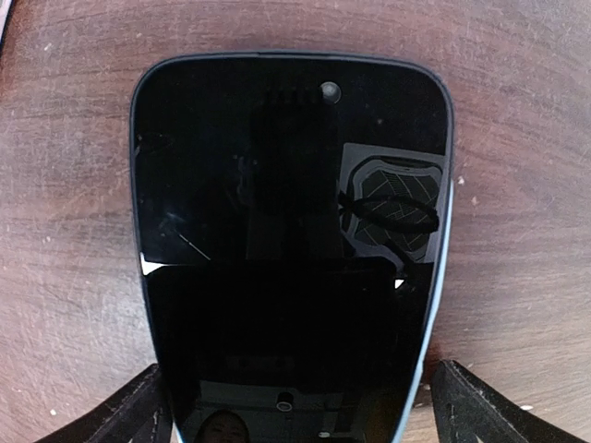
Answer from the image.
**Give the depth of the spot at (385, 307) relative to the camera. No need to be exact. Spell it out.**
seventy-five millimetres

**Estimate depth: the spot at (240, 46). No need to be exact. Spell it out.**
seventy-nine millimetres

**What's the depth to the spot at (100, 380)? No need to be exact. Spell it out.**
ninety-five millimetres

